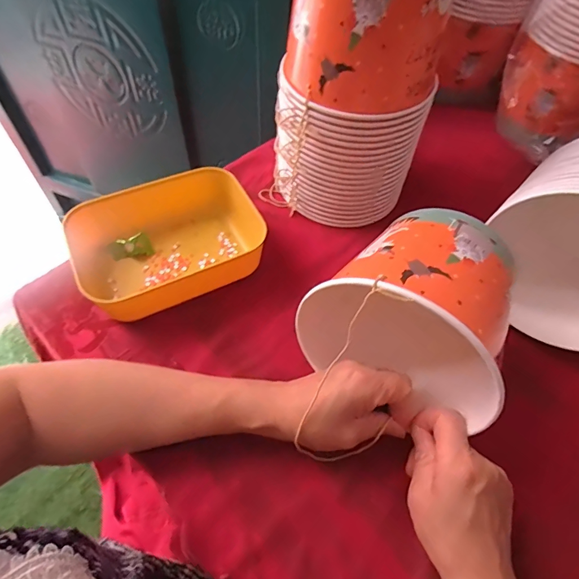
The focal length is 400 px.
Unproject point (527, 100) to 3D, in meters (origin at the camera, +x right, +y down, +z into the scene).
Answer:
(0.339, -0.269, 0.567)

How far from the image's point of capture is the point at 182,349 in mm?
402

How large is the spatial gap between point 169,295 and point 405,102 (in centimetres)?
29.6

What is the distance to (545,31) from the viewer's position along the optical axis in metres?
0.50

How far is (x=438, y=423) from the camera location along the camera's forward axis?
315 millimetres

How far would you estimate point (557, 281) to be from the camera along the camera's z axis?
492mm

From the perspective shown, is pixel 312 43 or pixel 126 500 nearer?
pixel 312 43

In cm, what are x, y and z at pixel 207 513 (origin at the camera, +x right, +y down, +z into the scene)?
(-6.7, 18.2, 32.5)

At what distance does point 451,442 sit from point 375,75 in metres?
0.31

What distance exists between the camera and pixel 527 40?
0.53 m

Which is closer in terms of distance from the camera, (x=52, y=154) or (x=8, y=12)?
(x=8, y=12)

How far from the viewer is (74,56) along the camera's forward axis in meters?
0.74

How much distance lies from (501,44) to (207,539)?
0.73 metres

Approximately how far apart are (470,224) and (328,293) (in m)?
0.13

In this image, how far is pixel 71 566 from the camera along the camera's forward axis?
0.25 metres

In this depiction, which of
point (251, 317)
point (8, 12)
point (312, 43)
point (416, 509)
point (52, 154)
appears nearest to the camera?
point (416, 509)

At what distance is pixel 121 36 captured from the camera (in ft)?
2.18

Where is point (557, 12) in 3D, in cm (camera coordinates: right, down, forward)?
(32.3, -33.4, 48.2)

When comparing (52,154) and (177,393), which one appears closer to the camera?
(177,393)

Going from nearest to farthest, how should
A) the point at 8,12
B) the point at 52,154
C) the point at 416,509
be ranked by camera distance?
the point at 416,509 → the point at 8,12 → the point at 52,154

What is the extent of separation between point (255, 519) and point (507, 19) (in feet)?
2.19

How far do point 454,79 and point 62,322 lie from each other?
66.1cm

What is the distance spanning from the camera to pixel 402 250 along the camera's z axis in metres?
0.31
